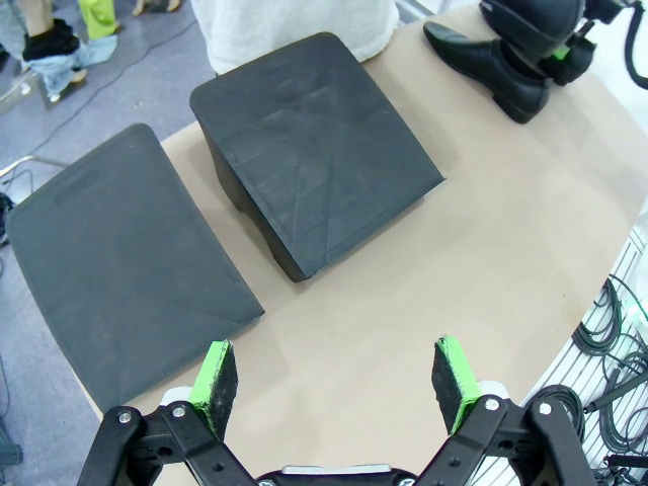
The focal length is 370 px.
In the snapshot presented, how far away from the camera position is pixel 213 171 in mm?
474

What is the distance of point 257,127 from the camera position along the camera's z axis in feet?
1.275

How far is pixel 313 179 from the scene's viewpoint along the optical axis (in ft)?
1.302

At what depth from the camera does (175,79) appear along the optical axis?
1.602 meters

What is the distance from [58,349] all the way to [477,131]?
1520mm

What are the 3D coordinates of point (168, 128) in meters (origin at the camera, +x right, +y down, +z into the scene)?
(-0.699, -0.531, 1.498)

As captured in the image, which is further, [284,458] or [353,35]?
[353,35]

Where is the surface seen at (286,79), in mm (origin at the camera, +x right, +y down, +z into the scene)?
(-44, -198, 404)

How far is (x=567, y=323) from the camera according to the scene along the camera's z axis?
0.446m

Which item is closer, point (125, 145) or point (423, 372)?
point (125, 145)

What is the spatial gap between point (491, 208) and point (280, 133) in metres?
0.319

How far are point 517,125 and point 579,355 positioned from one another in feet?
1.518

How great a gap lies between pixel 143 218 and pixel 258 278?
156mm

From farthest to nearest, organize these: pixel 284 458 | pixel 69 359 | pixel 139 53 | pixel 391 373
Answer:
1. pixel 139 53
2. pixel 391 373
3. pixel 284 458
4. pixel 69 359

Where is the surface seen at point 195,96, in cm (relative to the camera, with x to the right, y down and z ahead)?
(-14.4, -16.8, 37.3)

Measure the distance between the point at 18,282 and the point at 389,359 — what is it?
1.576 m

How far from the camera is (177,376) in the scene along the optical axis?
38.6cm

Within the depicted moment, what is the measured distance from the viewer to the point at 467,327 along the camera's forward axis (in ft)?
1.426

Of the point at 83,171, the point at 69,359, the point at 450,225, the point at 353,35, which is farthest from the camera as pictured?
the point at 353,35

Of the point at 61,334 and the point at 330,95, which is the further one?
the point at 330,95

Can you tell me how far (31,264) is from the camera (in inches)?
11.99

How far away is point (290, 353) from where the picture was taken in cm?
40.8

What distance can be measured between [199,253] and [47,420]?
52.96 inches
